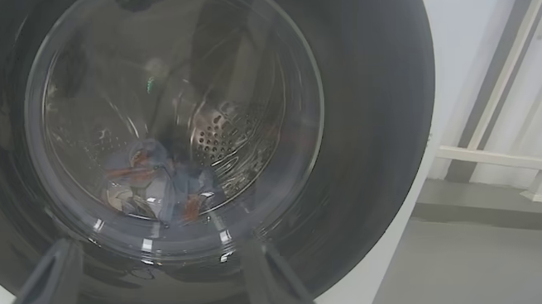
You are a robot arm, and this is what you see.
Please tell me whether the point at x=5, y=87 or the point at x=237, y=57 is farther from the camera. the point at x=237, y=57
